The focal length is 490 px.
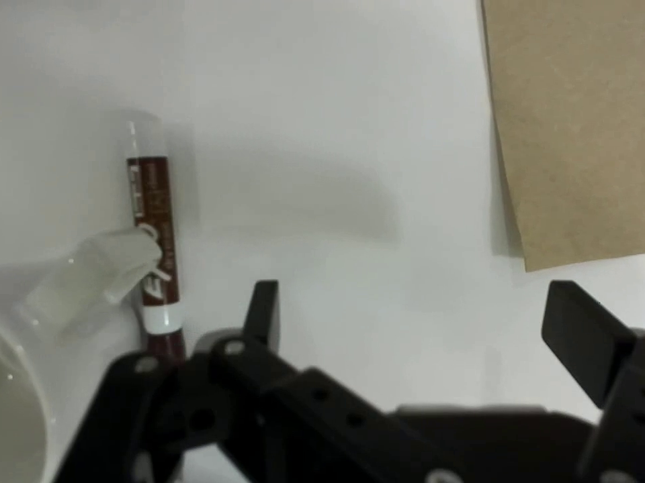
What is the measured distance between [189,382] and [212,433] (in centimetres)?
1.5

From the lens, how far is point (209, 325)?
226 millimetres

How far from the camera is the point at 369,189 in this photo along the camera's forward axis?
0.214m

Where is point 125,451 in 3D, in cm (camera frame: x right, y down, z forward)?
(-3.3, 3.6, 8.3)

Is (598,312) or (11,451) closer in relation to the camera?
(598,312)

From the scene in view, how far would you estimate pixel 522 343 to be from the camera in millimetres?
219

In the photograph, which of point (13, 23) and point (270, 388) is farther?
point (13, 23)

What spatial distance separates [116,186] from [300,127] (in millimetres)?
87

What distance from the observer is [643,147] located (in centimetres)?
20.6

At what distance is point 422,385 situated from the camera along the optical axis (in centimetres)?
22.1

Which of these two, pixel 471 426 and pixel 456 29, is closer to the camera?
pixel 471 426

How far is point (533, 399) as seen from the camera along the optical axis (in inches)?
8.71

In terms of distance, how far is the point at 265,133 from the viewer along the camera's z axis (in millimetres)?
214

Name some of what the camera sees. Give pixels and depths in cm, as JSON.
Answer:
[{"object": "marker", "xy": [155, 191], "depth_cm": 21.1}, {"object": "white worktop", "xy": [381, 167], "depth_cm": 21.3}]

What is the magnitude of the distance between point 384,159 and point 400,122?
0.017 meters

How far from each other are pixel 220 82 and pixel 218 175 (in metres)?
0.040

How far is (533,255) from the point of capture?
0.700 ft

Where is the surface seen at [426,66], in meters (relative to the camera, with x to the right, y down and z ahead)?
(0.043, -0.073, 0.206)
